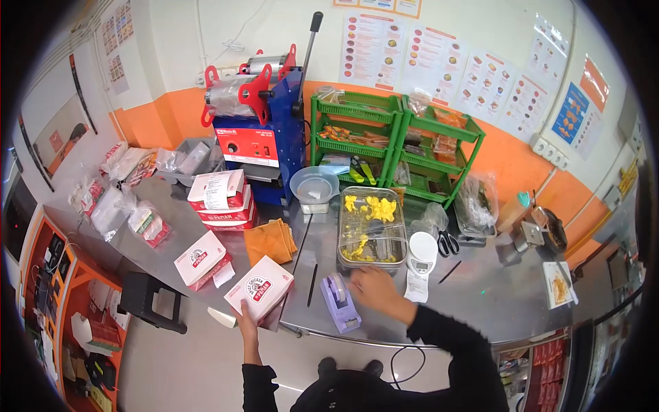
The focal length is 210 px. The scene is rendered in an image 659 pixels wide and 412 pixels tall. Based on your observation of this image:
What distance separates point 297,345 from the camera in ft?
3.99

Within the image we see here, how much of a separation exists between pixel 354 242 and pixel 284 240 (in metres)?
0.22

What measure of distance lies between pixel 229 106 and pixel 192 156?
1.885 ft

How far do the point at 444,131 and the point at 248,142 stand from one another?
2.066 feet

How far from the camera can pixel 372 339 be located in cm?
64.9

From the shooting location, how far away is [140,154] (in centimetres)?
98.5

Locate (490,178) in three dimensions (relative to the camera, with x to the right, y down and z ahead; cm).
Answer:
(66.7, -14.6, 68.2)

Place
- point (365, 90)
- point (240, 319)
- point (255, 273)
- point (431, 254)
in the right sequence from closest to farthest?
point (240, 319), point (255, 273), point (431, 254), point (365, 90)

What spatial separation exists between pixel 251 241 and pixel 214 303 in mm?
890

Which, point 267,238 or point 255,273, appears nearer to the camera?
point 255,273

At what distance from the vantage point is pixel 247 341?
15.97 inches

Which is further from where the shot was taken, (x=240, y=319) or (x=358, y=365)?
(x=358, y=365)

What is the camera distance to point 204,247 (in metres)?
0.58

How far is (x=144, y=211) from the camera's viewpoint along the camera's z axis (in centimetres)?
59.2

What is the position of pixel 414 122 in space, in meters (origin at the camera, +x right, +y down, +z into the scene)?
(0.271, -0.291, 0.598)

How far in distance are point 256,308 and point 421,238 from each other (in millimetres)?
540

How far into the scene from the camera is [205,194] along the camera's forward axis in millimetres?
548

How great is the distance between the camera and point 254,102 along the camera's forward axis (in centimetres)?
41.6

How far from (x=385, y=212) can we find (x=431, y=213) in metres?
0.18

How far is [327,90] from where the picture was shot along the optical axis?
0.63 m

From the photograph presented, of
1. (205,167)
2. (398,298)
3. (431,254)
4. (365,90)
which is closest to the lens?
(398,298)

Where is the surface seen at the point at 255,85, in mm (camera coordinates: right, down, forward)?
(-166, -288, 393)

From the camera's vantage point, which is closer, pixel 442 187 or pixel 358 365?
pixel 442 187
